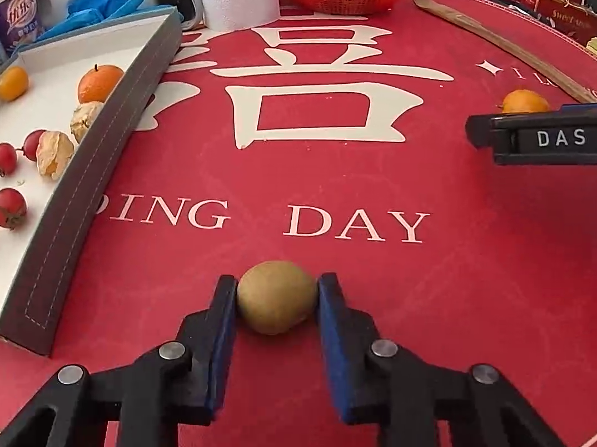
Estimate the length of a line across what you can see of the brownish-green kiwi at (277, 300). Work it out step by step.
Real size ≈ 2.5 cm
Edges: (277, 260), (277, 334)
Size in the image = 334 − 260 = 74 px
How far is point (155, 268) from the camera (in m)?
0.140
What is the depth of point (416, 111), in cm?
20.0
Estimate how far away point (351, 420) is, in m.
0.063
